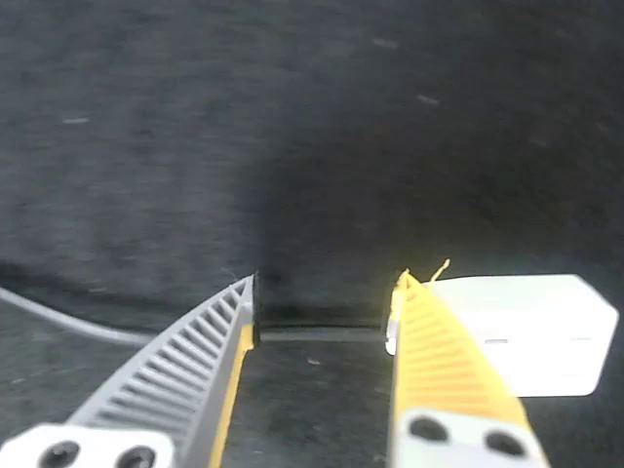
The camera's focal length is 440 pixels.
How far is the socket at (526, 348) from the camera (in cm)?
11.7
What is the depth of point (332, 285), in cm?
12.7
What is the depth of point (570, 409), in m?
0.148
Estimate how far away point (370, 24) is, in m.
0.102
